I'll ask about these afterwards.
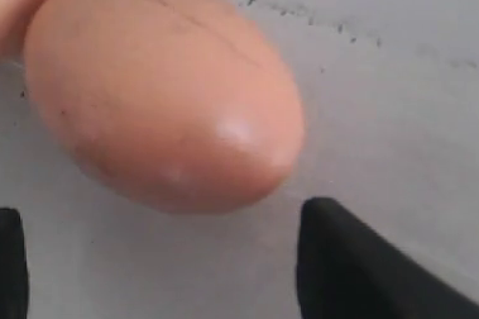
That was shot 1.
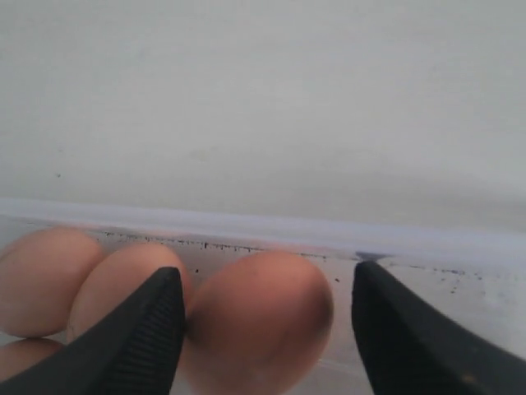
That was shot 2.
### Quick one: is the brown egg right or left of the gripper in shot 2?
left

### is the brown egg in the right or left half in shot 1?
left

